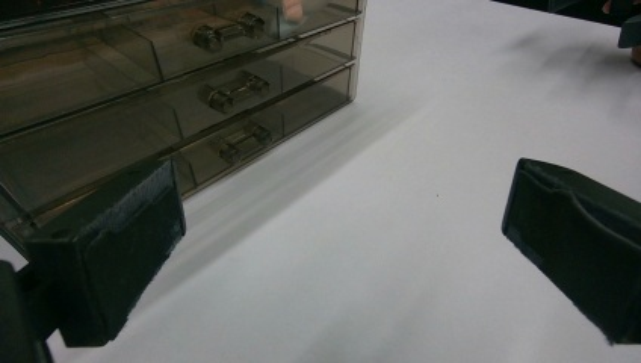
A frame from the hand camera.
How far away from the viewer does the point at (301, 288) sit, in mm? It's 156 mm away.
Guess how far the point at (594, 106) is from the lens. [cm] That's 29.9 cm.
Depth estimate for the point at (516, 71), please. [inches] Roughly 13.8 in from the viewpoint.
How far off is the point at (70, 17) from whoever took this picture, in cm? 11.6 cm from the camera.
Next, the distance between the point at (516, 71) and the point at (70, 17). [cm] Looks like 38.4 cm.
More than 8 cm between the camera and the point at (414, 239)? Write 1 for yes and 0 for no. 1
